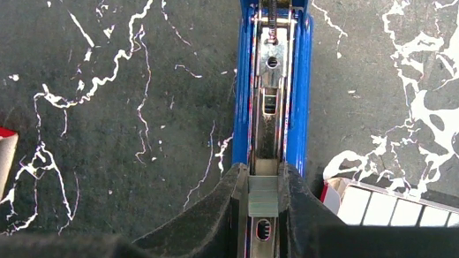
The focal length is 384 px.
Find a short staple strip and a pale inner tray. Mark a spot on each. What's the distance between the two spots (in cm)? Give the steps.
Short staple strip: pixel (263, 197), depth ≈ 15.4 cm
Pale inner tray: pixel (403, 209), depth ≈ 18.2 cm
Difference in the image plane ≈ 6.6 cm
Depth difference = 18.2 - 15.4 = 2.8 cm
Straight-line distance = √(difference in the image plane² + depth difference²) = √(6.6² + 2.8²) = 7.2 cm
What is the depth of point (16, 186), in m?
0.192
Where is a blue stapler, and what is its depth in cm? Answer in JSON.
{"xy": [271, 62], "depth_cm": 14.8}
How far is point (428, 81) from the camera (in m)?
0.176
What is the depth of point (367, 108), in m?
0.179
